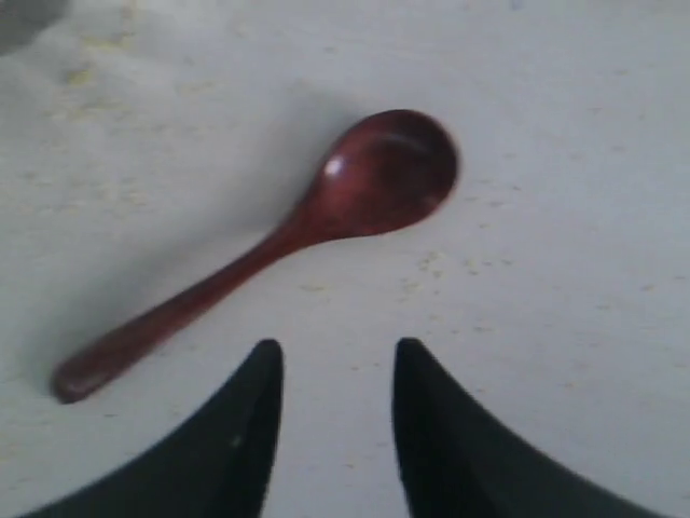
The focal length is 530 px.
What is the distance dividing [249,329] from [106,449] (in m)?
0.071

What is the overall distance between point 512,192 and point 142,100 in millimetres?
145

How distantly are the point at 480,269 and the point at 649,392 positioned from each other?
0.286 feet

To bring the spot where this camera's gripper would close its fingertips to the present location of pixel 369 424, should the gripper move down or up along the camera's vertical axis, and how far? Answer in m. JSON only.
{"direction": "down", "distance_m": 0.043}

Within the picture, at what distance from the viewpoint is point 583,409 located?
218 millimetres

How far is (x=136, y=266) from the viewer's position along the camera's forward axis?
0.201 metres

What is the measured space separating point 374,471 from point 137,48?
0.185m

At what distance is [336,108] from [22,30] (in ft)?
0.379

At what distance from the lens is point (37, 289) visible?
0.199m

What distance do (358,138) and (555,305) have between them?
10.4 cm

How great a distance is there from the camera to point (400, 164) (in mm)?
196

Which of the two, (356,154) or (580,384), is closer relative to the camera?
(356,154)

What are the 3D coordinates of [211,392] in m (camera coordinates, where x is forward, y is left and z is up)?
(0.207, 0.051, -0.060)

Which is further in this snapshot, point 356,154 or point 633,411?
point 633,411

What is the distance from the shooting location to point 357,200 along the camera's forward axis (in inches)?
7.71

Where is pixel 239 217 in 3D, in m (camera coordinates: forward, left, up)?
(0.203, 0.039, 0.007)

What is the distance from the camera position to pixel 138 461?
0.071 meters

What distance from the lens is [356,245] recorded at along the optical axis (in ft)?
0.681

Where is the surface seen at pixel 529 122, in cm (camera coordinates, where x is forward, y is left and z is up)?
(21.0, -7.4, 4.5)

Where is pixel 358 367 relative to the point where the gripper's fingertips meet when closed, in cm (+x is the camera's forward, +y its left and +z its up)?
(9.0, -0.7, -2.0)

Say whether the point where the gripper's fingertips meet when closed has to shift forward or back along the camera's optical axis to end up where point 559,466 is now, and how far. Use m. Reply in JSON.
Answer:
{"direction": "back", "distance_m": 0.047}

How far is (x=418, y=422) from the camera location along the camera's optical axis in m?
0.094

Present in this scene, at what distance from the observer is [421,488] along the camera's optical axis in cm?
9.3

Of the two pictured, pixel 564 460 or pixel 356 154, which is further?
pixel 564 460

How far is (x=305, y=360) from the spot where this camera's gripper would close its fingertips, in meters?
0.091
